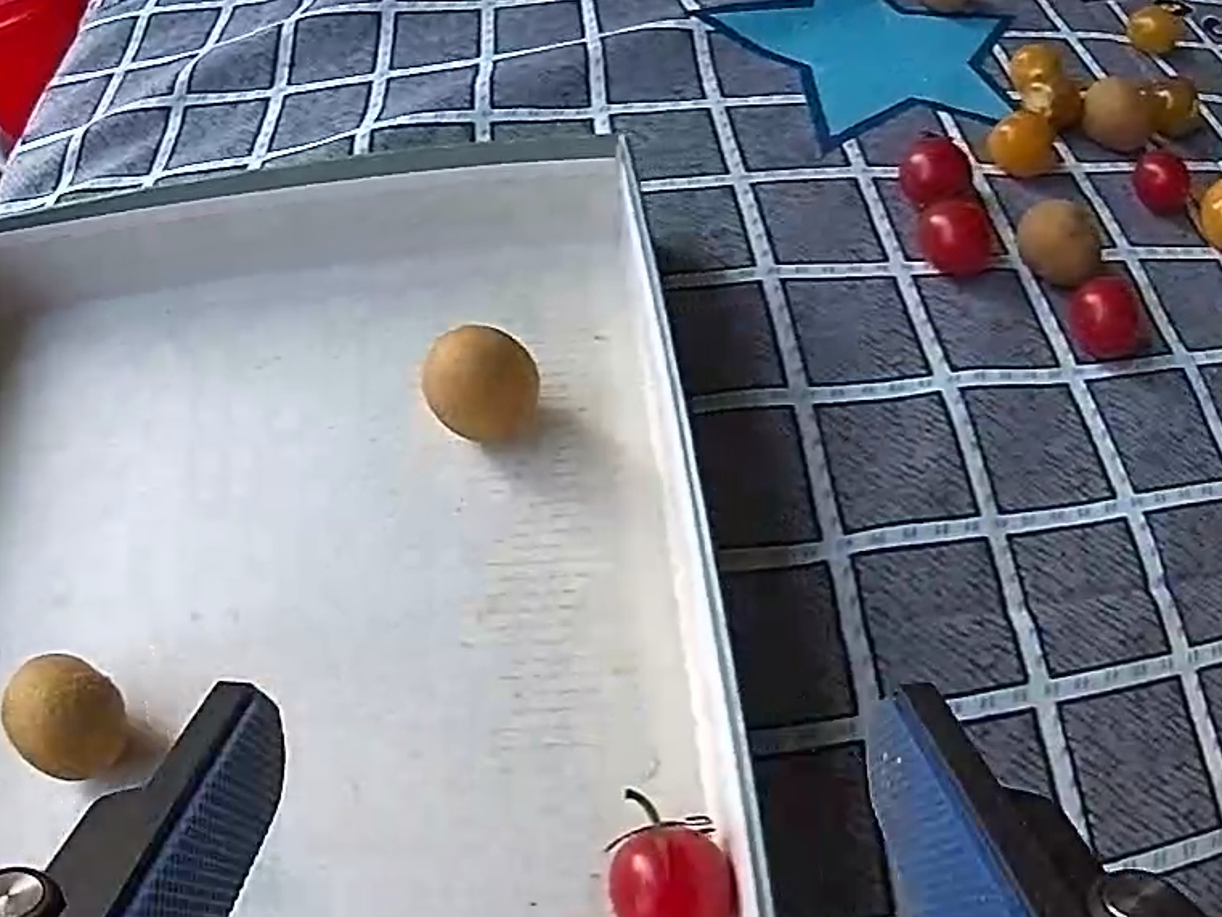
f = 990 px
Ignore everything else; how wide is the brown fruit at (x=479, y=378)?
2.8 centimetres
How far is the blue star at (x=863, y=52) from where the picture was taken?
33.6 centimetres
